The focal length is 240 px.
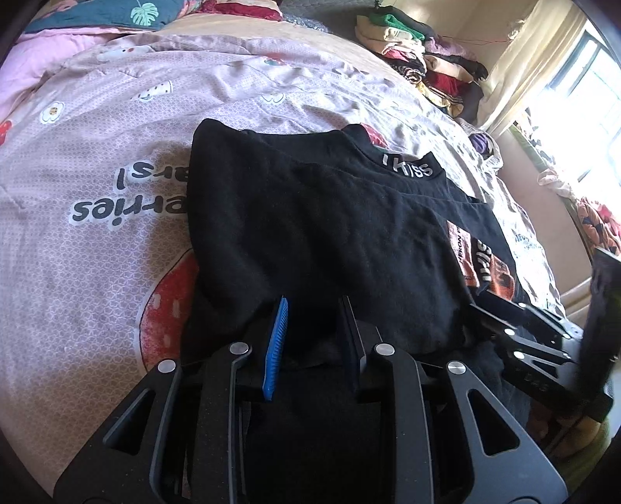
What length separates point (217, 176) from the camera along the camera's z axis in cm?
13.2

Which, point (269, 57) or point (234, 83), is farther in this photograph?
point (269, 57)

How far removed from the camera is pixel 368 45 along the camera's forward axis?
1144mm

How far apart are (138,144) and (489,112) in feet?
6.590

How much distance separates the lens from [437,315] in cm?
14.7

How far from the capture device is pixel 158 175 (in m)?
0.141

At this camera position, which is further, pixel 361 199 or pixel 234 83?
pixel 234 83

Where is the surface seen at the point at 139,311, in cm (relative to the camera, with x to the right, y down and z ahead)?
(-9.0, 3.4, 9.9)

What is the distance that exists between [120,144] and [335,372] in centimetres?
22.9

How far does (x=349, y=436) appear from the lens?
0.093 m

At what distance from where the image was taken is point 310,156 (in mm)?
195

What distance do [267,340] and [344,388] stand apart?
6.0cm

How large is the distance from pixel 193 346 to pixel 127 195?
0.111 m

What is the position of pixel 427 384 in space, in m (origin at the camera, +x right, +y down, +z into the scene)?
(0.038, 0.045, 0.062)

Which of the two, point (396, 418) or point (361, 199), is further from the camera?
point (361, 199)

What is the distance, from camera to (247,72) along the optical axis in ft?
0.890

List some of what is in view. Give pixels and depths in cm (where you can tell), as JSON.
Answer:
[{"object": "curtained window", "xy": [575, 97]}, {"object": "pink printed bedsheet", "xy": [97, 175]}, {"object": "black shirt", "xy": [311, 225], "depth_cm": 14.1}]

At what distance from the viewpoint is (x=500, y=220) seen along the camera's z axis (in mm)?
343
